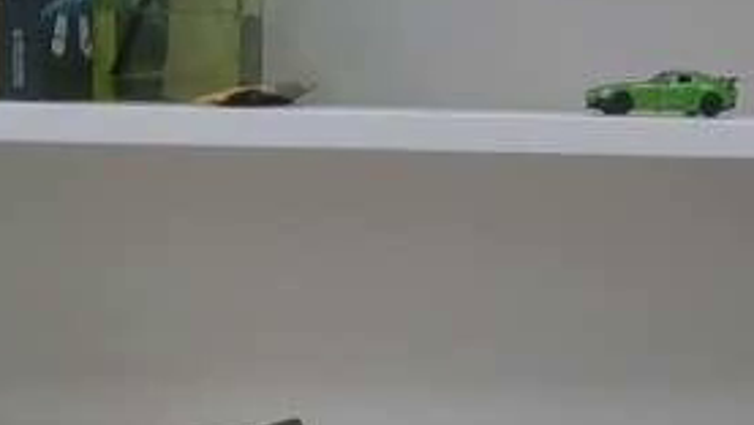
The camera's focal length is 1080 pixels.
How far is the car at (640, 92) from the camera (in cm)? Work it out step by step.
True span ≈ 8.3 cm
Endpoints: (586, 91), (739, 95)
Span in the image = √((739 - 586)² + (95 - 91)²) = 153 px
Distance = focal length · true span / span in the image = 1080 · 8.3 / 153 = 58.6 cm
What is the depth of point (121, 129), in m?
0.509
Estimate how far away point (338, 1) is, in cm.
74.5
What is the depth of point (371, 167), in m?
0.756
